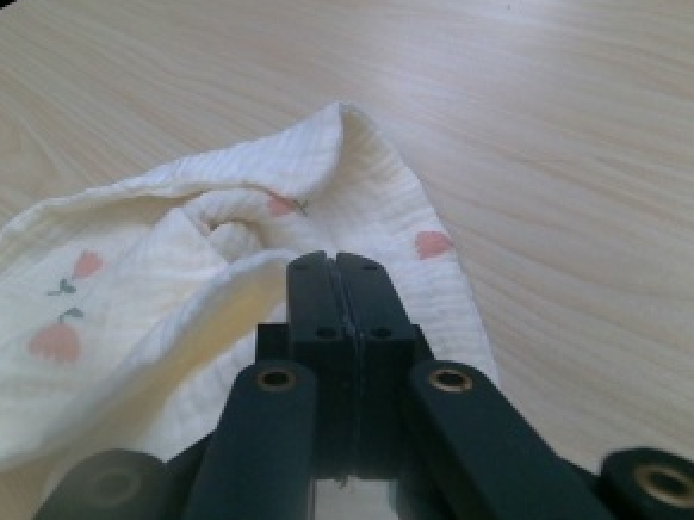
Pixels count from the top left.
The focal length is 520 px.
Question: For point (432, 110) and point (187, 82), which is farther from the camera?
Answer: point (187, 82)

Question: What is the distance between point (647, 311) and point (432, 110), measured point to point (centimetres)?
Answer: 14.3

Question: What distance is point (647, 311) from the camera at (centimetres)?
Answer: 19.5

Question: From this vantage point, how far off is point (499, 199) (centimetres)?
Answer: 23.6

